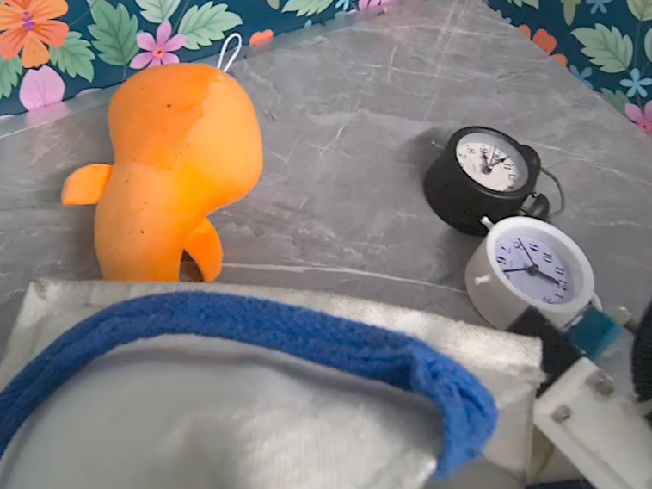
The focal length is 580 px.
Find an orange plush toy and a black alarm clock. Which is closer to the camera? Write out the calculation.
Orange plush toy: pixel (185, 130), depth ≈ 41.0 cm
Black alarm clock: pixel (482, 173), depth ≈ 48.9 cm
Compare the depths: 41.0 < 48.9
Closer: orange plush toy
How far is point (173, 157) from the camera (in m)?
0.407
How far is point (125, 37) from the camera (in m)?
0.548
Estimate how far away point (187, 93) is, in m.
0.419
